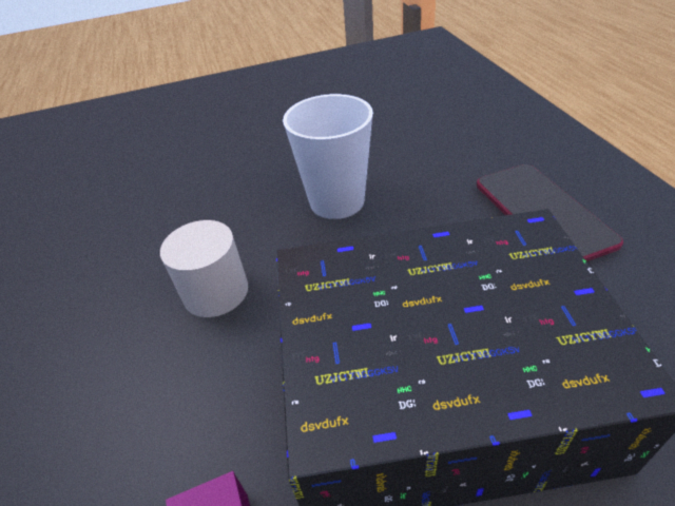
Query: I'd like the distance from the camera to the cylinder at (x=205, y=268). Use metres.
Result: That's 0.375m.
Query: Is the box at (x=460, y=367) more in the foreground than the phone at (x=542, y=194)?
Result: Yes.
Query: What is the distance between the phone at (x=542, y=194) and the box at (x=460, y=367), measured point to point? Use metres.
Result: The distance is about 0.286m.
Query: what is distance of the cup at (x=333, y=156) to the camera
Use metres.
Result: The depth is 0.430m.
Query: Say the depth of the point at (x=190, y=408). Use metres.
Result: I'd say 0.353m.
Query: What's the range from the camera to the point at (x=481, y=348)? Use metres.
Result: 0.271m from the camera.
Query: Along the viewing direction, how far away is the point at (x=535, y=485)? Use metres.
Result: Its depth is about 0.282m.
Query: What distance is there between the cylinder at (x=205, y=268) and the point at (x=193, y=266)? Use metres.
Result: It's about 0.009m.
